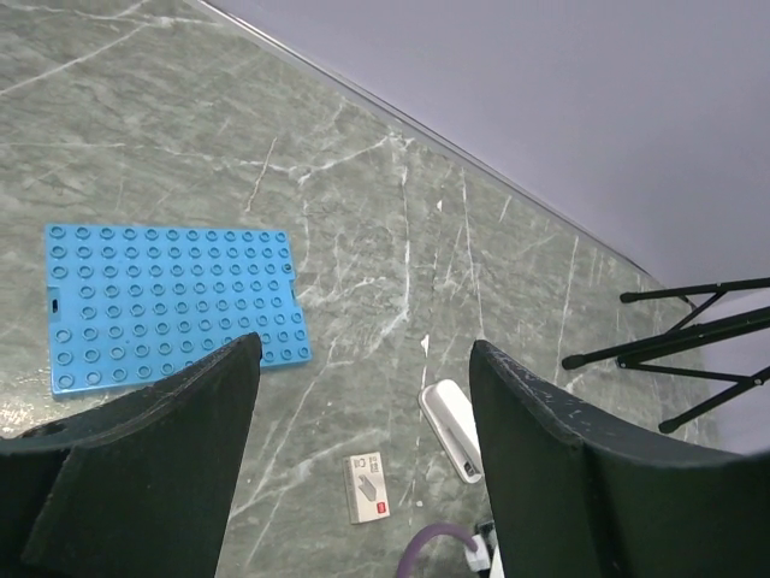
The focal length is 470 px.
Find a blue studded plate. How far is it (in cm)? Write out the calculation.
Pixel: (146, 300)
Edge pixels: (48, 311), (294, 278)
Apparent span = sqrt((294 - 48)^2 + (311 - 278)^2) = 248 px
Real span ≈ 18.9 cm
Distance from the camera = focal length * real span / apparent span = 470 * 18.9 / 248 = 35.8 cm
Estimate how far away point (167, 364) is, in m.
0.350
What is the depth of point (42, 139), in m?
0.383
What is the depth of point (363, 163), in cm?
57.0
